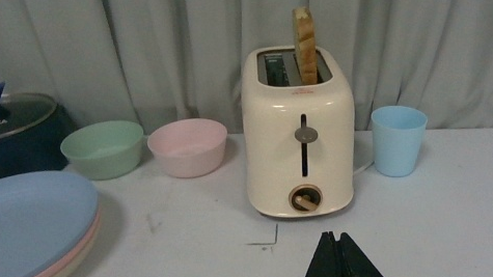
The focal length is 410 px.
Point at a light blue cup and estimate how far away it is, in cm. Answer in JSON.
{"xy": [399, 122], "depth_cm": 60.5}
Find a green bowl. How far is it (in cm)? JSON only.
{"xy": [89, 147], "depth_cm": 65.2}
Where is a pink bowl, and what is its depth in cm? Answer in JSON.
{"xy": [186, 143], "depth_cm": 66.8}
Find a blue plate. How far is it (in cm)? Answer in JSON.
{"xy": [18, 223], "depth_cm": 51.1}
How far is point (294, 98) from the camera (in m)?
0.448
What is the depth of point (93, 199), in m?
0.493
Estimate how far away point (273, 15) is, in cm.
59.8
